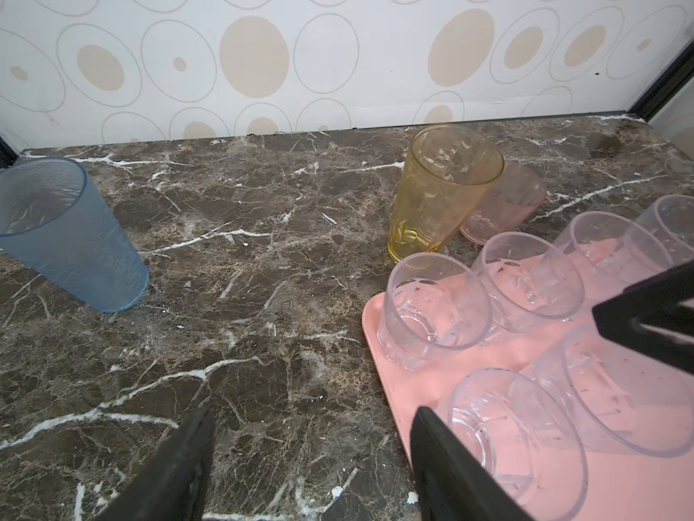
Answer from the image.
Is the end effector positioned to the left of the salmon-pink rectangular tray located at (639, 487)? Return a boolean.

true

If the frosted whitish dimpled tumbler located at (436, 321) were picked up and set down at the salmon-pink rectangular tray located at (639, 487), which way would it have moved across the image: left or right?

right

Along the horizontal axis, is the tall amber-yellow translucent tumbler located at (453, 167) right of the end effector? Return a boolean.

true

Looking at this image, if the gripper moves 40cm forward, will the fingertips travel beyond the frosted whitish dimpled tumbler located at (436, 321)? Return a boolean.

true

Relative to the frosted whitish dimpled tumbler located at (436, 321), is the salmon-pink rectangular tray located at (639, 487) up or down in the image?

down

